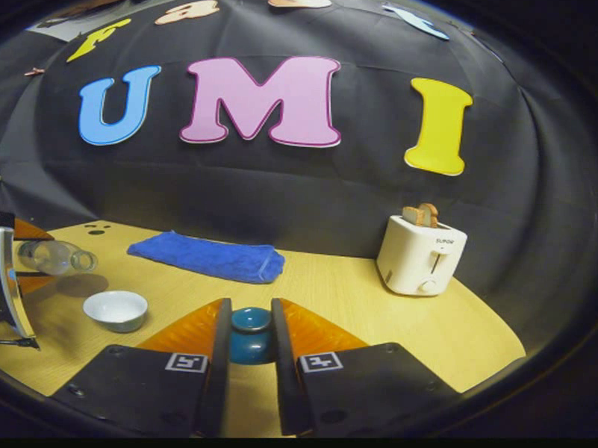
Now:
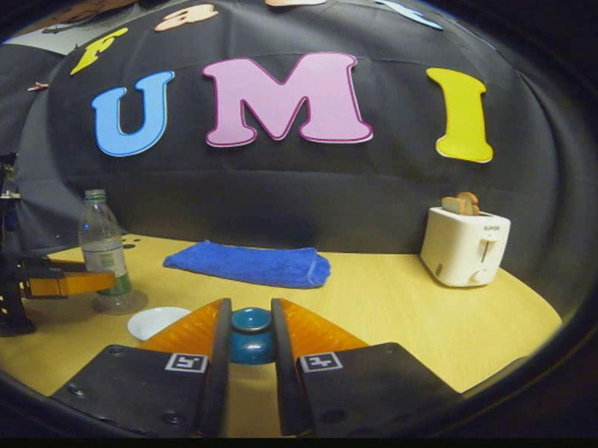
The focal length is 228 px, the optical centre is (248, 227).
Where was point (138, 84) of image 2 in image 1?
[126, 76]
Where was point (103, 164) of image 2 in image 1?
[82, 151]
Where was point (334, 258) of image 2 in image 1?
[289, 257]
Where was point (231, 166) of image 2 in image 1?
[200, 162]
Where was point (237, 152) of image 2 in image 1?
[207, 149]
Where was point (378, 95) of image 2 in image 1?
[354, 102]
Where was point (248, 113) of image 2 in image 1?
[223, 112]
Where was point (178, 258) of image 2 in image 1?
[142, 247]
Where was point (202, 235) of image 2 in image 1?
[167, 226]
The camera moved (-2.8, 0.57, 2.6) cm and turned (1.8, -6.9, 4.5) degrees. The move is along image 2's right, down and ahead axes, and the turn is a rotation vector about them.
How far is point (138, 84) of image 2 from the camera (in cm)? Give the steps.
Match in image 1: (126, 76)
Lens distortion: too large to triangulate
Depth by eye ≈ 47.9 cm
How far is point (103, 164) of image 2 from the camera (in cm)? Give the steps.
Match in image 1: (82, 151)
Lens distortion: too large to triangulate
Depth by eye ≈ 61.8 cm
